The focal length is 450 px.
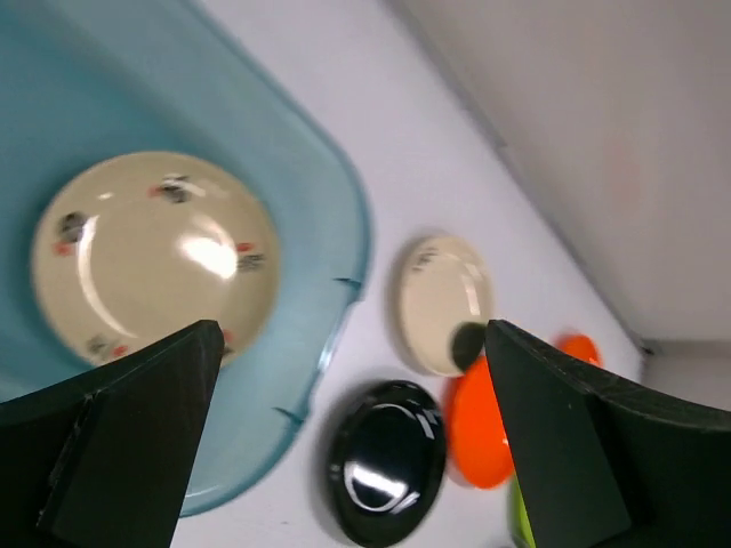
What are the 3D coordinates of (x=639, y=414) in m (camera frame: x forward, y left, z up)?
(0.069, -0.042, -0.021)

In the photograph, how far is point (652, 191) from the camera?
0.570 m

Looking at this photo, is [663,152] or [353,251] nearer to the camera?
[353,251]

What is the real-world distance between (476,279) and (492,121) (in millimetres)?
216

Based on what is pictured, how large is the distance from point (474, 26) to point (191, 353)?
49.7cm

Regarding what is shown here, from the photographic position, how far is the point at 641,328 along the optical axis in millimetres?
841

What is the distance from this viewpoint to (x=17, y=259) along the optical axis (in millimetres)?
258

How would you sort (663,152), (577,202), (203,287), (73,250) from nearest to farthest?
(73,250)
(203,287)
(663,152)
(577,202)

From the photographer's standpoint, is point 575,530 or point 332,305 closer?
point 575,530

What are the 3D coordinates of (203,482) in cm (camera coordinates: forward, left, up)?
(24.6, 9.1, -11.2)

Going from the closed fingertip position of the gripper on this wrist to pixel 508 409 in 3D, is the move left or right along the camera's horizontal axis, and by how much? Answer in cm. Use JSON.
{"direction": "right", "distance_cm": 4.6}

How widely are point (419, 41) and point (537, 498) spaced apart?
1.671 ft

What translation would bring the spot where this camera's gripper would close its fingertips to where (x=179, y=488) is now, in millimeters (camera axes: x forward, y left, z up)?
(-32, 44, -39)

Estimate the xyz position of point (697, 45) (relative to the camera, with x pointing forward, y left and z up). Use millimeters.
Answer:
(412, -306, 219)

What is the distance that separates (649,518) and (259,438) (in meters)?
0.239

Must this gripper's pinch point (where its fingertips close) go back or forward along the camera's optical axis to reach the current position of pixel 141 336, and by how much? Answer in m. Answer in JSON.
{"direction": "forward", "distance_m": 0.138}

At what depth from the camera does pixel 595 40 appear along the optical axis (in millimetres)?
445

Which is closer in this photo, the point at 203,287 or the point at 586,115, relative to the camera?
the point at 203,287

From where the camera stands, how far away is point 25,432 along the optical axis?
2.60 inches

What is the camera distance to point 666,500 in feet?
0.202

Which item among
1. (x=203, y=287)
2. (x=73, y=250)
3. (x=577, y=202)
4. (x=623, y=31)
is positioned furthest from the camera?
(x=577, y=202)

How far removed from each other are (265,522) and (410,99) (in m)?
0.427

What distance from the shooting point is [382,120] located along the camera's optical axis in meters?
0.454

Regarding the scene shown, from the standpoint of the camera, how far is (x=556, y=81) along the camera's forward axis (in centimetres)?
50.0

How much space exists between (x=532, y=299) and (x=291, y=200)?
40.4 centimetres

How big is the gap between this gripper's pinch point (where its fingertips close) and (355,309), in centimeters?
26.7

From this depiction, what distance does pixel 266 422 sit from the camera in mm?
277
